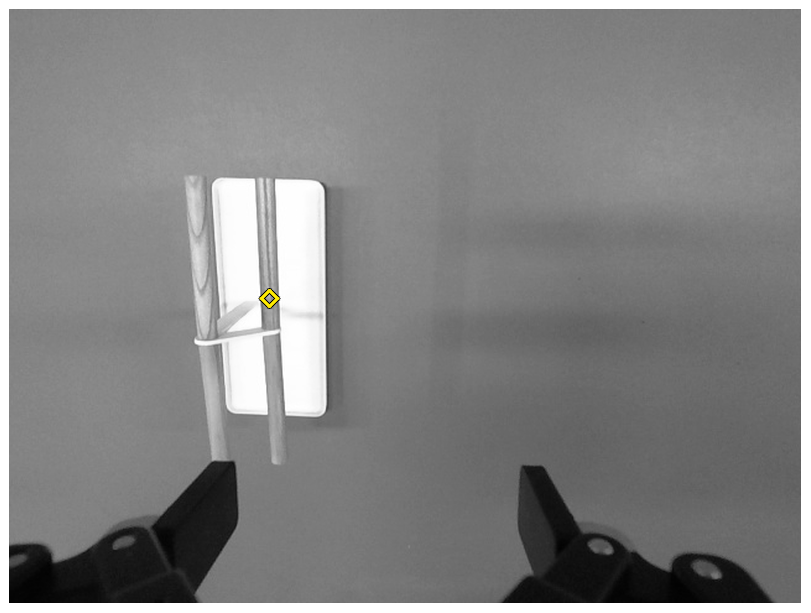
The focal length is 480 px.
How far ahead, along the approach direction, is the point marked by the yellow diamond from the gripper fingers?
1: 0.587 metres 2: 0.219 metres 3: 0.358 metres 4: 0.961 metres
2: 0.219 metres
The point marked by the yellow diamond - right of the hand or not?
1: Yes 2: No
2: No
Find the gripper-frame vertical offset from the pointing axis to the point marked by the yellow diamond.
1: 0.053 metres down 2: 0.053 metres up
2: 0.053 metres up
